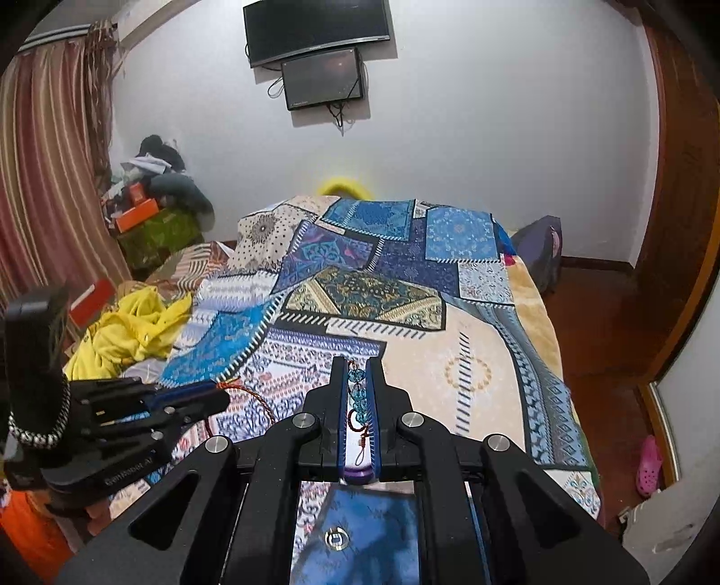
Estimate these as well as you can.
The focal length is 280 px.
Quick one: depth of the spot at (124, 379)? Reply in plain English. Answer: The spot at (124, 379) lies at roughly 16 cm from the camera.
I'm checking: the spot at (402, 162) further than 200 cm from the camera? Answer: No
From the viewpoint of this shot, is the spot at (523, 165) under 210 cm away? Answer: Yes
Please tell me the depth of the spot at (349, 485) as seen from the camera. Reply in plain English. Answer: The camera is separated from the spot at (349, 485) by 20 cm.
